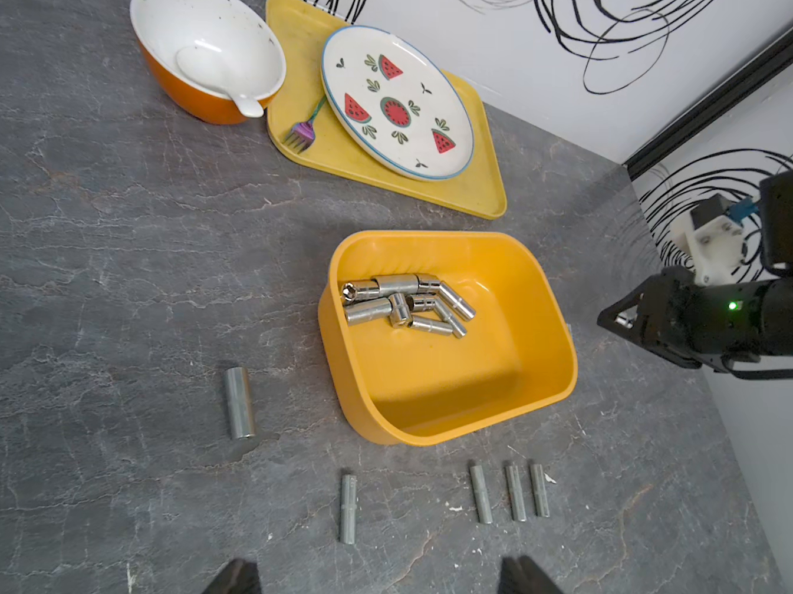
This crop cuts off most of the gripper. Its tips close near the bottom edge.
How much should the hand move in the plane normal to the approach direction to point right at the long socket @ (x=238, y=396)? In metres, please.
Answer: 0.099 m left / 0.065 m down
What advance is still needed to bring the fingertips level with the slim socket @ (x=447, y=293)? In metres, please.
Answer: 0.321 m
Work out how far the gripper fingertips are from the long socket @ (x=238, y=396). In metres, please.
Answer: 0.210 m
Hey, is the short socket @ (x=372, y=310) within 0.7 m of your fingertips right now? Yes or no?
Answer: yes
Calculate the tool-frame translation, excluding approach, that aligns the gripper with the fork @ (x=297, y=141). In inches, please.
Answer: 3.1 in left / 3.3 in up
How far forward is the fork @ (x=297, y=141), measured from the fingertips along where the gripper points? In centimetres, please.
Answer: 37.4 cm
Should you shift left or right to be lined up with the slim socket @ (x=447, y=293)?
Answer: right
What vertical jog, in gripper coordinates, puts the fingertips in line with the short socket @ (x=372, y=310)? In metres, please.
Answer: 0.041 m down
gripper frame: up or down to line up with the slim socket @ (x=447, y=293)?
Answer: down
